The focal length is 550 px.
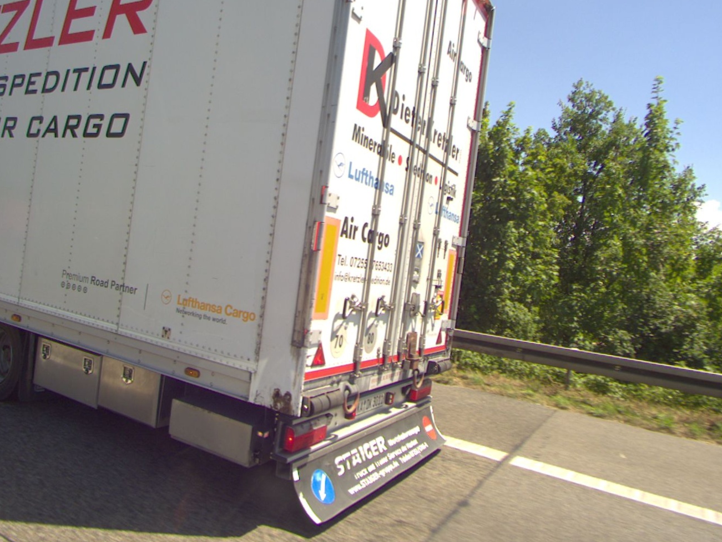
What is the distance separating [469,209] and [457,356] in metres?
0.66

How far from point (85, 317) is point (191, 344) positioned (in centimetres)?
104

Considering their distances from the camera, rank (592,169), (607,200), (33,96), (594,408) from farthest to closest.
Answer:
(592,169), (607,200), (594,408), (33,96)

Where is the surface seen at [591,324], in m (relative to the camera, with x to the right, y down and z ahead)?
(5.42, 1.21, 13.48)

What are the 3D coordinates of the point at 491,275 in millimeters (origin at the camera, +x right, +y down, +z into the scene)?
(691, 21, 2988)

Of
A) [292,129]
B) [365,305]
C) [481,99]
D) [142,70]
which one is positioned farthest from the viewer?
[142,70]

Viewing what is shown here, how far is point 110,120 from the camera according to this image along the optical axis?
3.73 meters

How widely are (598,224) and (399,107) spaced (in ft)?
50.7

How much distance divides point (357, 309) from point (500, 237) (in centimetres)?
90

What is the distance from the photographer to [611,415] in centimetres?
749

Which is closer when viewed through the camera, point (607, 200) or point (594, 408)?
point (594, 408)

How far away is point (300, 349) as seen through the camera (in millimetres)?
2953

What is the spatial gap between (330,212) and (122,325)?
1719 millimetres

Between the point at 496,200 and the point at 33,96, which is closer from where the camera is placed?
the point at 496,200

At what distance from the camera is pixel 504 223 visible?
3285 millimetres

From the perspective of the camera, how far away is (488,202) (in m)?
2.57

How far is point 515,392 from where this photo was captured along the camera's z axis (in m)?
8.08

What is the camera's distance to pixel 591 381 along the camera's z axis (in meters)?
9.72

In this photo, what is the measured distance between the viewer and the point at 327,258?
2.92m

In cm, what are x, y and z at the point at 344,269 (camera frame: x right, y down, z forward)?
(-9, -1, 286)

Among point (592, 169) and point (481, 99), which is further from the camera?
point (592, 169)

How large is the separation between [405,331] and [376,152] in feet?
2.91

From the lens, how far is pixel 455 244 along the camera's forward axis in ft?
8.60
